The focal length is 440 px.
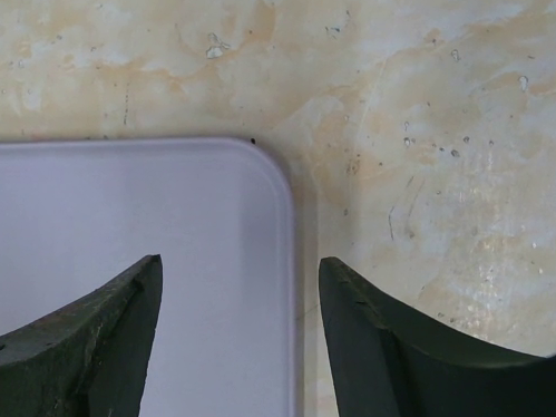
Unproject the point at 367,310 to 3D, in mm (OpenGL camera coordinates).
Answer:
(20, -22, -98)

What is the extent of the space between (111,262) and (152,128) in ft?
0.249

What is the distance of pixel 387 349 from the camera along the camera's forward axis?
0.082m

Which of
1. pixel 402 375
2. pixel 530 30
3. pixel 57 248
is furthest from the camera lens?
pixel 57 248

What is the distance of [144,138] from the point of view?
0.220 m

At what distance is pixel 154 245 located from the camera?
227 mm

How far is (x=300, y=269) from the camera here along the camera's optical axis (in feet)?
0.705

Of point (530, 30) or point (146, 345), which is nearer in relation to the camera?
point (146, 345)

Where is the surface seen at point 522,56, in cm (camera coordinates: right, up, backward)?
(10.2, 6.4, -18.7)

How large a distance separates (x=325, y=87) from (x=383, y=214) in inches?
2.54

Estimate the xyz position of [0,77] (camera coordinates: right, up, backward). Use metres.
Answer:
(-0.157, 0.074, -0.236)

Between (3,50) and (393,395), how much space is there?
26.3 centimetres

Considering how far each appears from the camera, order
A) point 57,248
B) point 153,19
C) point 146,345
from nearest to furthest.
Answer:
1. point 146,345
2. point 153,19
3. point 57,248

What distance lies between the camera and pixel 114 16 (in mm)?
219

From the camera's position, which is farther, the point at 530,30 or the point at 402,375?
the point at 530,30

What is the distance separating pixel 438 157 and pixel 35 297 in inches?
9.05

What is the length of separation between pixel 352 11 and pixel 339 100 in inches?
1.57

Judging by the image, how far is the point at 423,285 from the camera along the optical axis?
0.205m

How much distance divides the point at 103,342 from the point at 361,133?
0.495 feet

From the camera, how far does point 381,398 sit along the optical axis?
85mm

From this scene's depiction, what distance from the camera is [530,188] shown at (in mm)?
192

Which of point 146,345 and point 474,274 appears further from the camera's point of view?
point 474,274

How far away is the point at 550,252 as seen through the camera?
0.193 m
